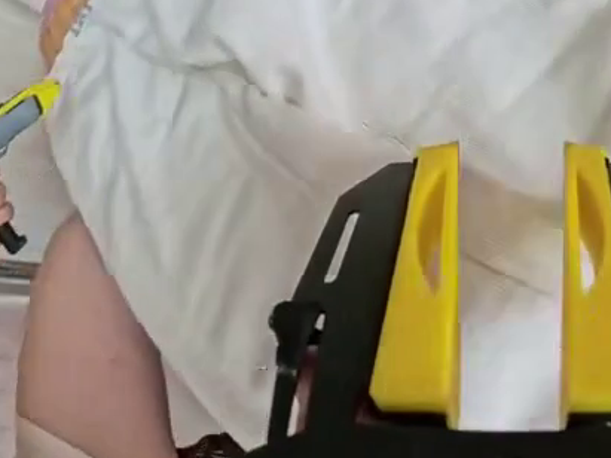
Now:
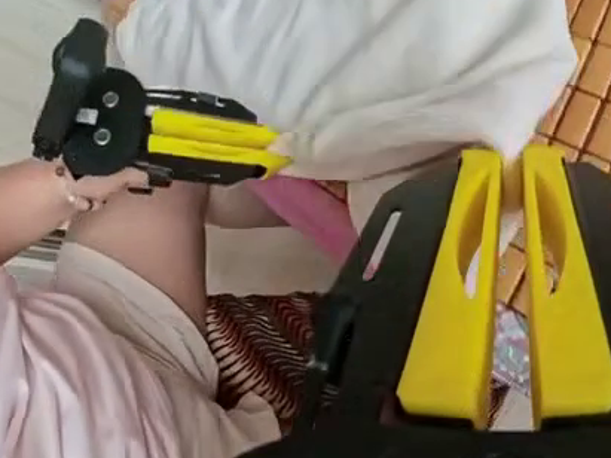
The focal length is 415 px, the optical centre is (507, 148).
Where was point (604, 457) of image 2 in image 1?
on the gripper
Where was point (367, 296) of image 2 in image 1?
on the gripper
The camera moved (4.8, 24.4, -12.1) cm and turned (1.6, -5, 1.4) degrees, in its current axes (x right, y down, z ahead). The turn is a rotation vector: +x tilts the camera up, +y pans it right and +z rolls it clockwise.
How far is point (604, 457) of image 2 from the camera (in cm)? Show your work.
In image 1: it moves with the camera, so can't triangulate
Depth by eye ~ 4.6 cm
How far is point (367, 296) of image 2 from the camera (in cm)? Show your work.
In image 1: it moves with the camera, so can't triangulate
Depth by eye ~ 7.4 cm
